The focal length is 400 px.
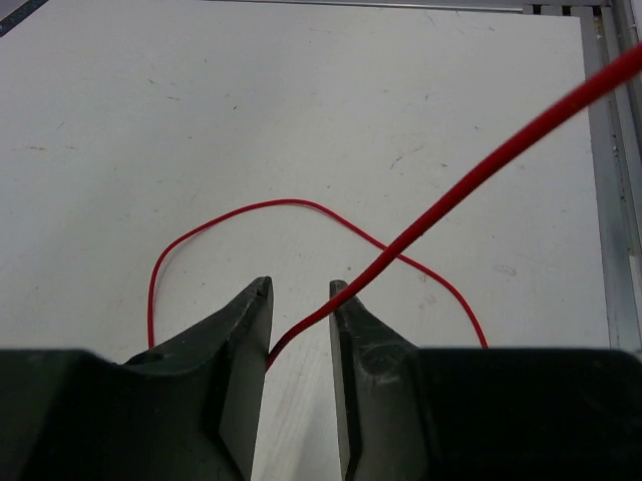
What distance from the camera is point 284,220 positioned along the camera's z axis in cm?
28.9

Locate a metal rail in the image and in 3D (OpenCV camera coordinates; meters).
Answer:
[612, 201], at (0.210, -0.030, 0.274)

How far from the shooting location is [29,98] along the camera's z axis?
0.412 meters

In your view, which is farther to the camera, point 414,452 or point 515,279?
point 515,279

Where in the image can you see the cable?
(472,175)

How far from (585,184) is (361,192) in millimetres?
160

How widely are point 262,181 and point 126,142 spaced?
0.470 ft

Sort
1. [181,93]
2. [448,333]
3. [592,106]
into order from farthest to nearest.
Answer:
[181,93] > [592,106] > [448,333]

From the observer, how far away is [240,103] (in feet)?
1.217

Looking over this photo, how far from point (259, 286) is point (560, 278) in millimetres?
205

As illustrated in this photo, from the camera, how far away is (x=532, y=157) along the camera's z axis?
0.979 ft

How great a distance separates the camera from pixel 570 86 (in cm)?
33.8

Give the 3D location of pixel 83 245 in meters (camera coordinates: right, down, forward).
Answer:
(-0.174, 0.001, 0.296)

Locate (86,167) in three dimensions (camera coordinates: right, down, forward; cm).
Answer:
(-19.9, -6.7, 34.4)

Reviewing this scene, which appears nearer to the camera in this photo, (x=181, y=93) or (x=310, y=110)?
(x=310, y=110)

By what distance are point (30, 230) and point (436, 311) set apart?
1.024ft

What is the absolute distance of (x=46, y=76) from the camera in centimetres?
43.2

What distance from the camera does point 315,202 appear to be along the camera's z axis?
0.295 metres

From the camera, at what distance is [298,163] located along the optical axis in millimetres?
319
